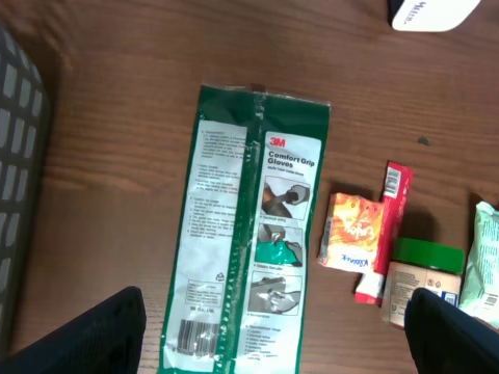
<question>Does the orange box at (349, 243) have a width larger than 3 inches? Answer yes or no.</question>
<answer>no</answer>
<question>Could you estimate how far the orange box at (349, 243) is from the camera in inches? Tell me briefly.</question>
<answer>About 13.2 inches.</answer>
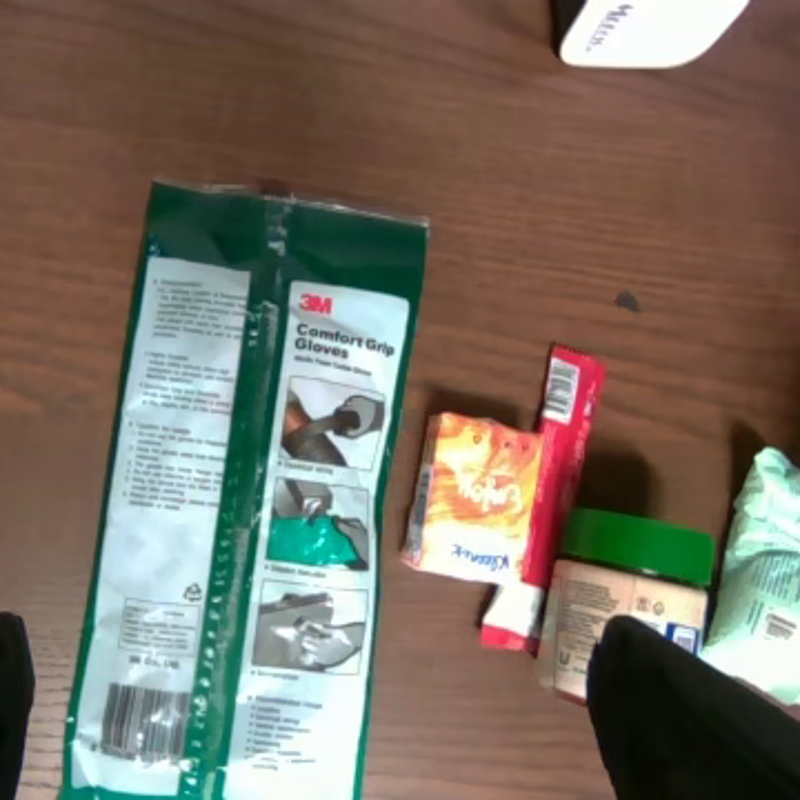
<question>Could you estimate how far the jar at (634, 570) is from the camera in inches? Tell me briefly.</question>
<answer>About 12.2 inches.</answer>
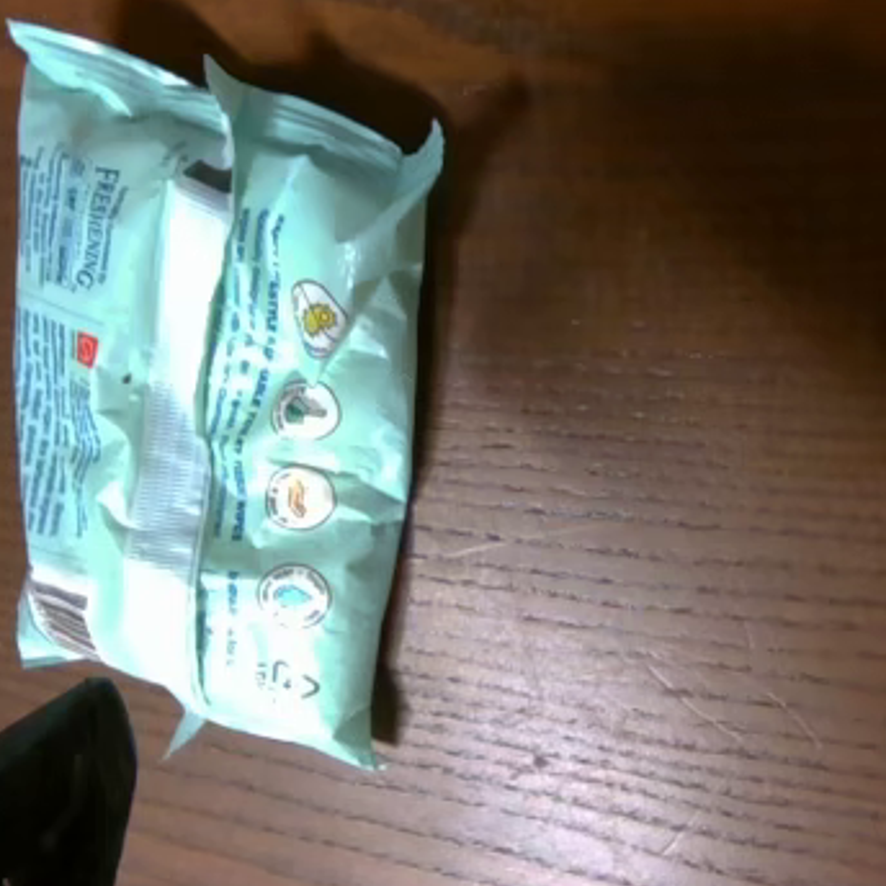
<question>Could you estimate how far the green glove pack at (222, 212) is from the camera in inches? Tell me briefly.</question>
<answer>About 5.2 inches.</answer>
